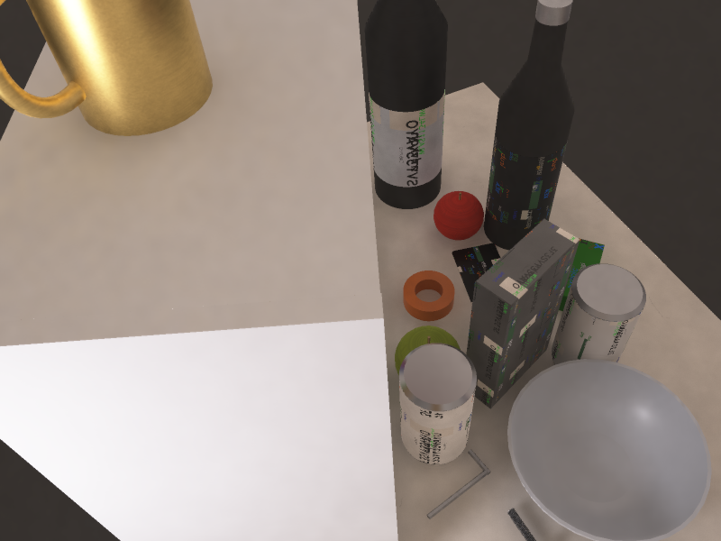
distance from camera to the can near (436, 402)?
In this image, the depth of the can near (436, 402) is roughly 53.6 centimetres.
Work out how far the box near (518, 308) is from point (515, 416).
In the real scene, the box near (518, 308) and point (515, 416) are separated by 12.2 centimetres, point to point.
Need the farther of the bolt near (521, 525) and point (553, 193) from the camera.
When the bolt near (521, 525) and point (553, 193) are compared by camera distance, the farther is point (553, 193).
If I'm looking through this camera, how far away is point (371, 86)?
The camera depth at point (371, 86) is 72.4 centimetres.
